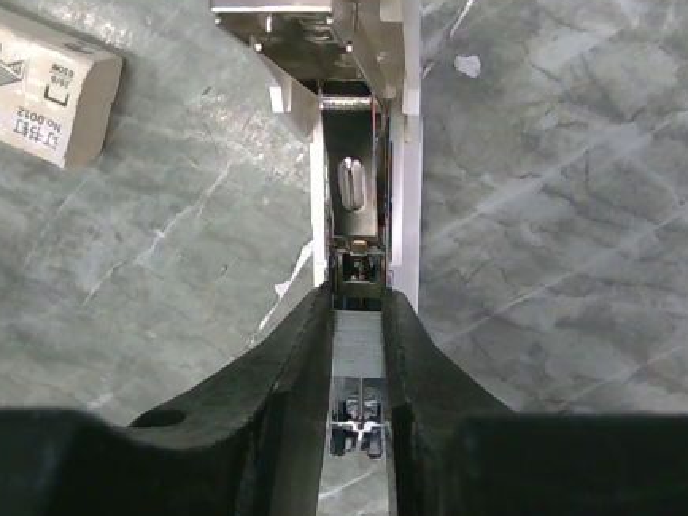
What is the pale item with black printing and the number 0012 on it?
It is a small box of staples.

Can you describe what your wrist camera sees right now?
An open stapler with white sides and a shiny metal interior lies on a grey marble-patterned surface. Two dark gripper fingers reach in from the bottom of the view, with a strip of staples between them. A small pale box with printed markings sits at the upper left.

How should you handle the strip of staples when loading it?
Hold it gently by its sides and keep it lined up with the channel so the strip doesn't break apart.

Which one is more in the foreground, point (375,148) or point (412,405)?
point (412,405)

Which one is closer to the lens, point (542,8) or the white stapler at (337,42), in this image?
white stapler at (337,42)

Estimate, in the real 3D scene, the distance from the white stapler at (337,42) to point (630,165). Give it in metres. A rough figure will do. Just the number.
0.11

